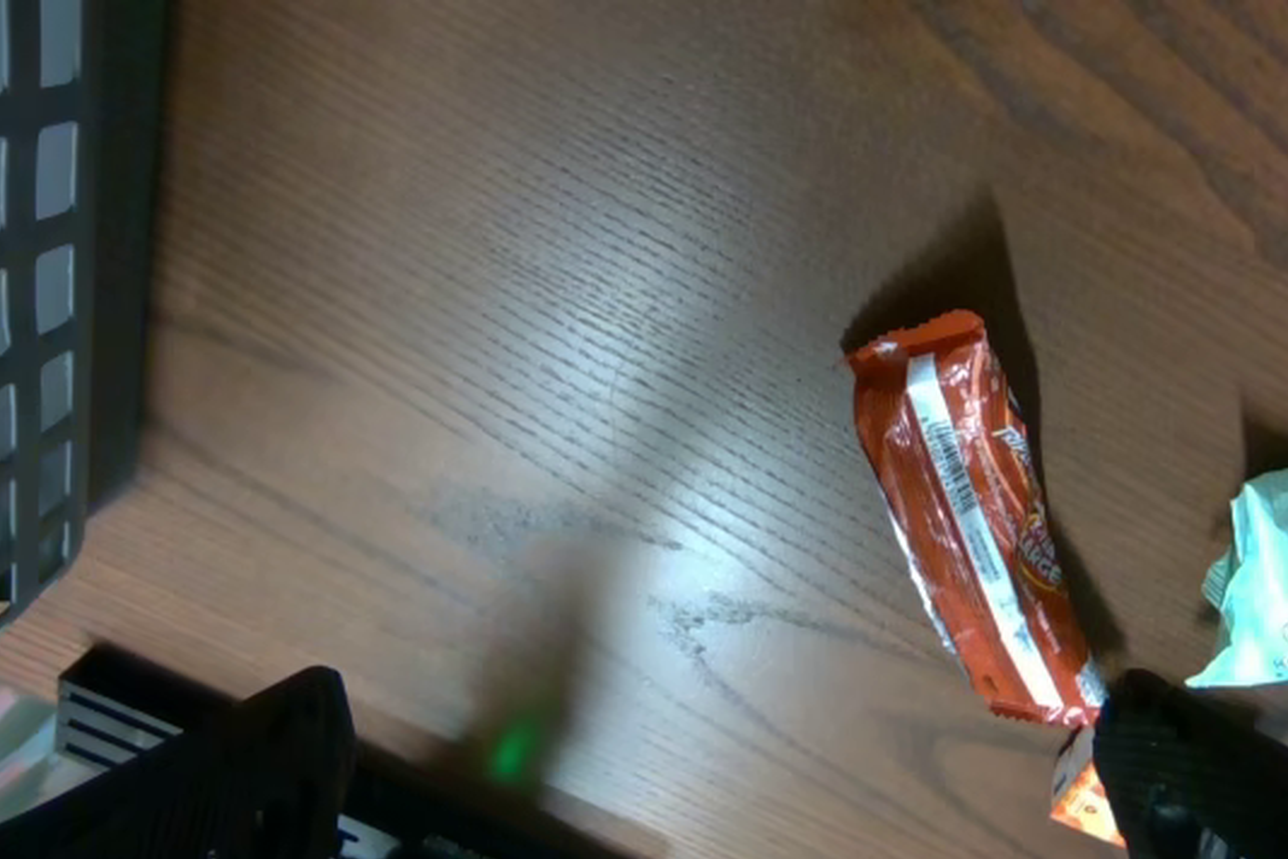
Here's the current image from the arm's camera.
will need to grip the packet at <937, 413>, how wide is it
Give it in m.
Roughly 0.047 m.
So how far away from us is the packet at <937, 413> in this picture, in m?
Roughly 0.234 m.
